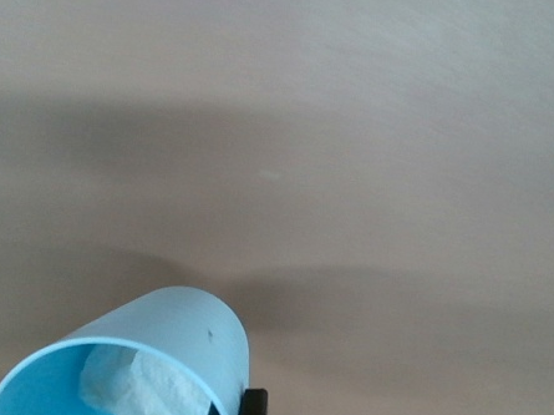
[request] How much distance separates the camera from the surface at <406, 360>?
[reply] Approximately 253 millimetres.
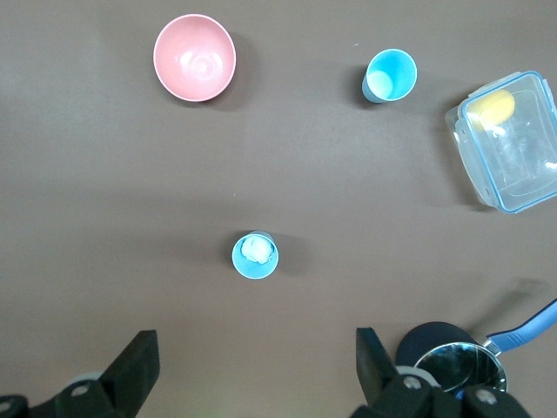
[request] How much distance separates the camera from the surface at <457, 234>?
[reply] Approximately 619 millimetres.
